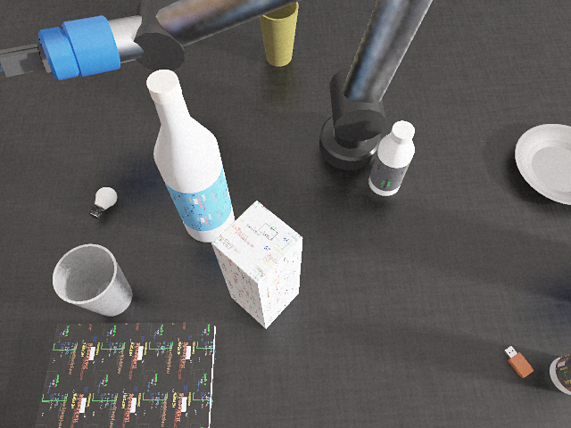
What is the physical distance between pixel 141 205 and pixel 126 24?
0.864ft

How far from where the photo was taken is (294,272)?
55.4 cm

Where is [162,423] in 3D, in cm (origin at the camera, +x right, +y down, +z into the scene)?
(-14.9, 25.5, 55.7)

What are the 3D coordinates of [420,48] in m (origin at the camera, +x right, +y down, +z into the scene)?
(0.257, -0.314, 0.872)

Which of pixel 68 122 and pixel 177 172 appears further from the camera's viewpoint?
pixel 68 122

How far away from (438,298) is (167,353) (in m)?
0.38

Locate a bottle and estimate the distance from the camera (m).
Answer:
[393,160], 0.641 m

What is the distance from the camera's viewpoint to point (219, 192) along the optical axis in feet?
1.94

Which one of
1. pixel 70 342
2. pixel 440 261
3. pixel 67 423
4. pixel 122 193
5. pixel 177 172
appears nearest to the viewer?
pixel 177 172

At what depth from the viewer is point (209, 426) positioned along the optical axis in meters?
0.57

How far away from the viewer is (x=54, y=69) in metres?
0.58

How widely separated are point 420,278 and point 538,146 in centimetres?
31.8

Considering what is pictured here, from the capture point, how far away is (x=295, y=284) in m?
0.60

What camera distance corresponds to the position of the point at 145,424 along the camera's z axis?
1.827ft

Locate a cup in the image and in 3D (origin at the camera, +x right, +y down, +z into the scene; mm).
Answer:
[91, 279], at (-267, 90, 633)

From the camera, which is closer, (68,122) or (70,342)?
(70,342)

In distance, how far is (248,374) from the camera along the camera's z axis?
606 mm

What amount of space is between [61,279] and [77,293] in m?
0.04

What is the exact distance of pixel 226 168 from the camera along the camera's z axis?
75.2 centimetres
